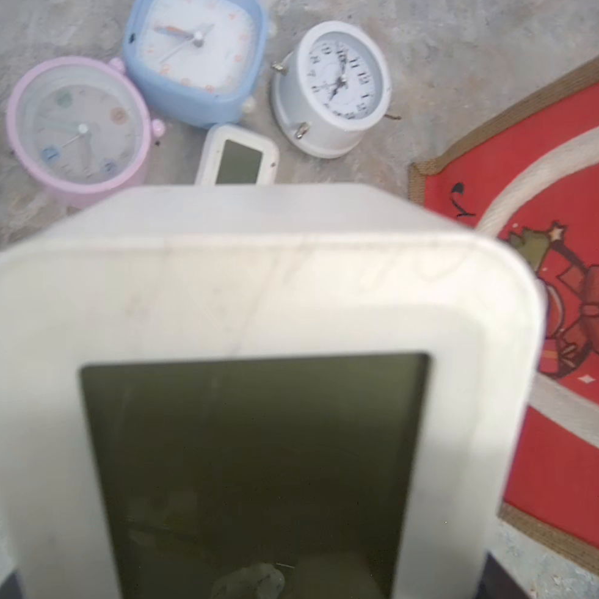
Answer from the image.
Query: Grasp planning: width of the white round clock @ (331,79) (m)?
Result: 0.094 m.
